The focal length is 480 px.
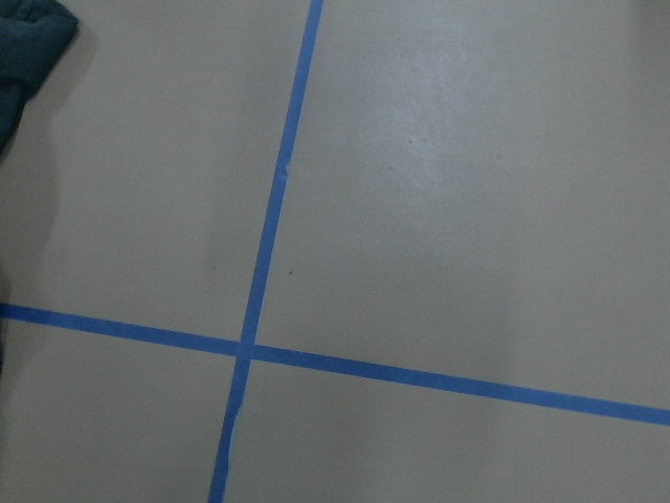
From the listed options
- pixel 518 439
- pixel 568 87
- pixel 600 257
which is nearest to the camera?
pixel 518 439

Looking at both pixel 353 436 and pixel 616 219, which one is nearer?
pixel 353 436

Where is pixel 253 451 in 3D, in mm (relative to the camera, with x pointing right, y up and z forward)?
(-54, -130, 314)

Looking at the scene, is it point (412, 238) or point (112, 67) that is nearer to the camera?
point (412, 238)

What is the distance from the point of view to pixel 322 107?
0.365m

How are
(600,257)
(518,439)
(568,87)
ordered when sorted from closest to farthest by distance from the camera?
(518,439)
(600,257)
(568,87)

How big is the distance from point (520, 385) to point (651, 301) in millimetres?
109

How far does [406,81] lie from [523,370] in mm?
225

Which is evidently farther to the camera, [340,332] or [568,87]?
[568,87]

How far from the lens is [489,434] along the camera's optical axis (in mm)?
314

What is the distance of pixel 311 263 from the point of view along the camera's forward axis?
0.340 m

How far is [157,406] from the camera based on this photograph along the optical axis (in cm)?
32.1

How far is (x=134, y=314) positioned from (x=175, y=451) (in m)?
0.095

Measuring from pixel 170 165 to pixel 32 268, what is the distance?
0.395 ft

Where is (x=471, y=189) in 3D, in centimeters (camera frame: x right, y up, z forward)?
(9.8, 4.4, 35.0)

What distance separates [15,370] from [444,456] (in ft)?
0.959

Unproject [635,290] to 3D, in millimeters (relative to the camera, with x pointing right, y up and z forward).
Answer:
(206, -28, 332)

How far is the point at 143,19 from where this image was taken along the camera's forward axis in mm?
385

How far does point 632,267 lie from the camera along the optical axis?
1.102 feet

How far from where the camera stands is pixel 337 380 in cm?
32.3

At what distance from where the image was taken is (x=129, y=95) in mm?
371

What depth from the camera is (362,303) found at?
33.3cm

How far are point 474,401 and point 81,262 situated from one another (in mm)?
288
